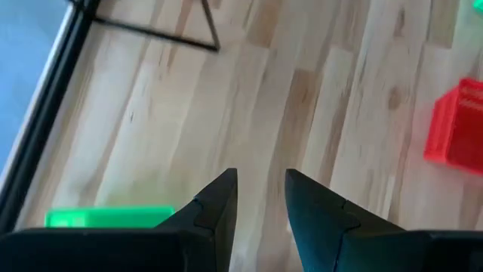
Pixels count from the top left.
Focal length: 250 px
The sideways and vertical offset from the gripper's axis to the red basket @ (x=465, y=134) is 11.9 in to the right and 2.2 in down.
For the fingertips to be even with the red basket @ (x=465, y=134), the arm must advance 9.0 in.
